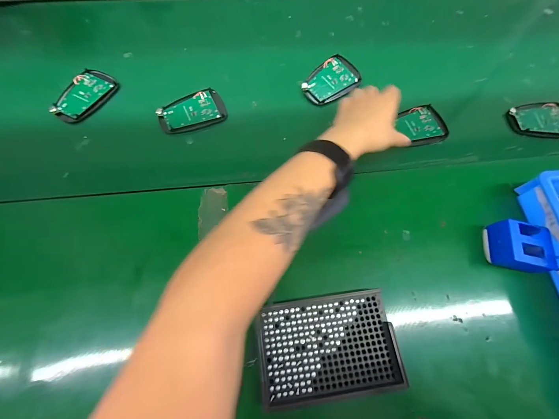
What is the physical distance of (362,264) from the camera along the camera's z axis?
11.91 inches

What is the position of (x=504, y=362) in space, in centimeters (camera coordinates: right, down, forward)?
(24.1, 16.4, 26.5)

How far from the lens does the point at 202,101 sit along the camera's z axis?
381 mm

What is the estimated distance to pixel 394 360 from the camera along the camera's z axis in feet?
0.81

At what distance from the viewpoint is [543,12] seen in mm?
488

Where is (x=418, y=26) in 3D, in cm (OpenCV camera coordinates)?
(26.1, -34.5, 46.6)

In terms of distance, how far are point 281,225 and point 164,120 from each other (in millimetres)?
305

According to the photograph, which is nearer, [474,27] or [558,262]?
[558,262]

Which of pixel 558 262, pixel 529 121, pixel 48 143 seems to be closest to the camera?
pixel 558 262

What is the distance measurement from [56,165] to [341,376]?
93.2 cm

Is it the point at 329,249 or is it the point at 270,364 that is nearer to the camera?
the point at 270,364

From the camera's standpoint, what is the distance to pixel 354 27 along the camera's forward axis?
458 millimetres

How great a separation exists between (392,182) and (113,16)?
1.993 ft

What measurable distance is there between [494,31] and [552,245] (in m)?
0.41

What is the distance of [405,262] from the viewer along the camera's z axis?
11.76 inches

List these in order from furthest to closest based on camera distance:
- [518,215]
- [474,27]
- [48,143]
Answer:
[48,143], [474,27], [518,215]

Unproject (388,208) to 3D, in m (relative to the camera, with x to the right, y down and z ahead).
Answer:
(0.140, -0.002, 0.320)

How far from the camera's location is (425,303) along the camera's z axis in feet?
0.93

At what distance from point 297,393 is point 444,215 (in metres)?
0.28

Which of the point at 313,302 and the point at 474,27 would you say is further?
the point at 474,27

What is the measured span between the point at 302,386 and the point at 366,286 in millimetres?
128

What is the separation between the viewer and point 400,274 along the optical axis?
11.63 inches

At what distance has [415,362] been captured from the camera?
0.25 metres
